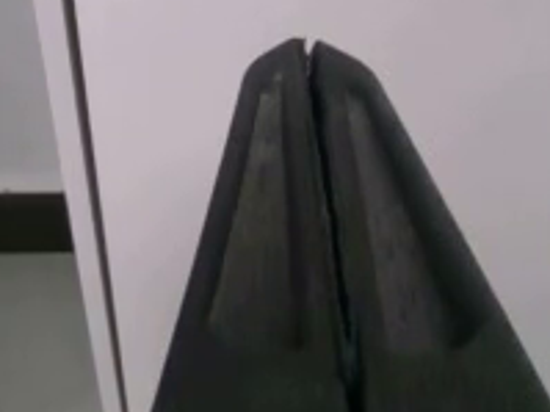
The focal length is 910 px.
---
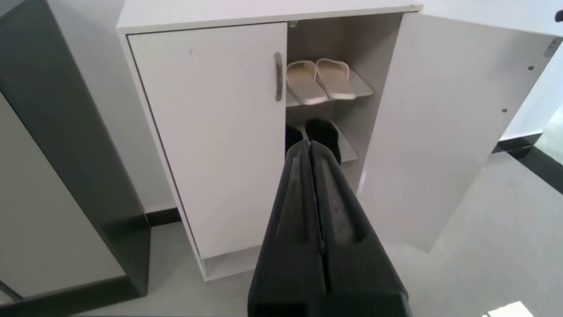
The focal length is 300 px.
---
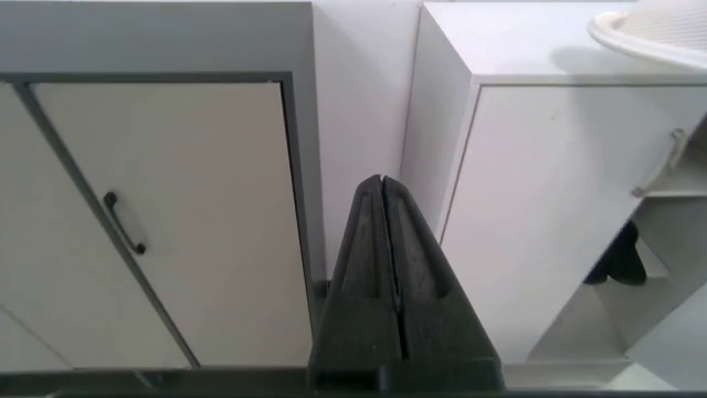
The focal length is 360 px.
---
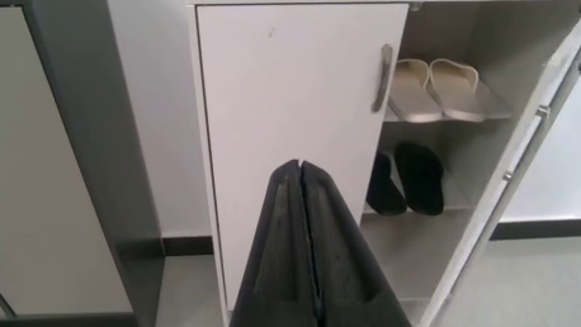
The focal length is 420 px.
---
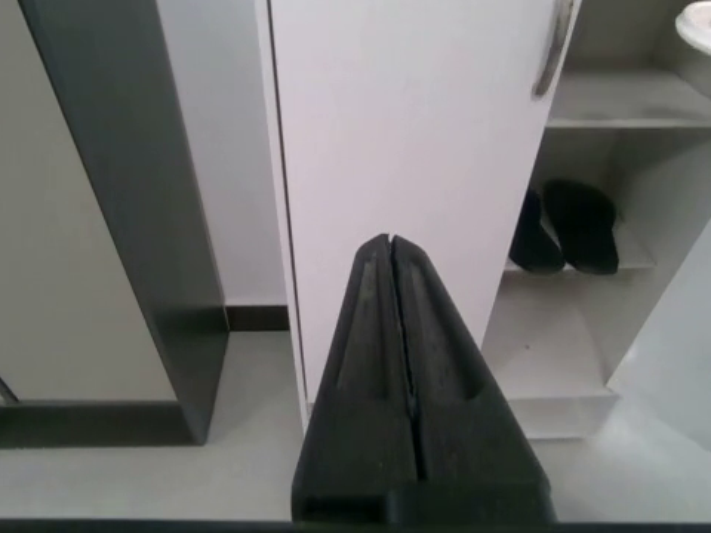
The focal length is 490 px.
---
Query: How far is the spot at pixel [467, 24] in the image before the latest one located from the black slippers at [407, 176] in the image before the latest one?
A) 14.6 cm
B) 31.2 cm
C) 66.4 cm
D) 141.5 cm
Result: B
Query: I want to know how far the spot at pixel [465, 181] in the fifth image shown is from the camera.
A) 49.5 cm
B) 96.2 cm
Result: A
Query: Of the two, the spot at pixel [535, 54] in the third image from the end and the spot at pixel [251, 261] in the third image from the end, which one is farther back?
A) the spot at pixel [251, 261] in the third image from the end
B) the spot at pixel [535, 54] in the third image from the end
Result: A
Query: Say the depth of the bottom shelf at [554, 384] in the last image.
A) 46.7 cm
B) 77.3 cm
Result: B
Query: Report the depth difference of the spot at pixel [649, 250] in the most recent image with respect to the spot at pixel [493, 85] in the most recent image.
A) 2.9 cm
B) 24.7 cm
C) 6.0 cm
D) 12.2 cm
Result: B
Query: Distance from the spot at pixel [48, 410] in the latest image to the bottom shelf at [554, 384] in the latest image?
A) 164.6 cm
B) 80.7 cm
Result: B
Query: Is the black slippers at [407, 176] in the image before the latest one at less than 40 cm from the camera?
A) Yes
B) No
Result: B
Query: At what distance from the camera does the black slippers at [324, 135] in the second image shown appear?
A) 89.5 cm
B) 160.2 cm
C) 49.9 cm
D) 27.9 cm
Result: A
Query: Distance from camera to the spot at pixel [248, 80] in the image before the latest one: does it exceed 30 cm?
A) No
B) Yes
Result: B
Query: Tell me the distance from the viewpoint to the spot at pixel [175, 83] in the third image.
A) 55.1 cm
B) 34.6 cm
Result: B
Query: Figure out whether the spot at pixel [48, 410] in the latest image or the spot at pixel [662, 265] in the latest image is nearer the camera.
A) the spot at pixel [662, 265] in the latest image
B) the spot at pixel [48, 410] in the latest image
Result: A
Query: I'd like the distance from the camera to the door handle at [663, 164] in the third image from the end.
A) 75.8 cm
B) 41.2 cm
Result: B
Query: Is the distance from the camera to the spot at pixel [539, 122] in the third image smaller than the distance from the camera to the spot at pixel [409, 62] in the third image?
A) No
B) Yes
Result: B
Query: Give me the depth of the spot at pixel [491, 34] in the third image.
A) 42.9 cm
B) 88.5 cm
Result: A
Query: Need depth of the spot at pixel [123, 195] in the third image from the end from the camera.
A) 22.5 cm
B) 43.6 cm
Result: B
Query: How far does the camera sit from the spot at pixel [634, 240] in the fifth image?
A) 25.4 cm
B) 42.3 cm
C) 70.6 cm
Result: C
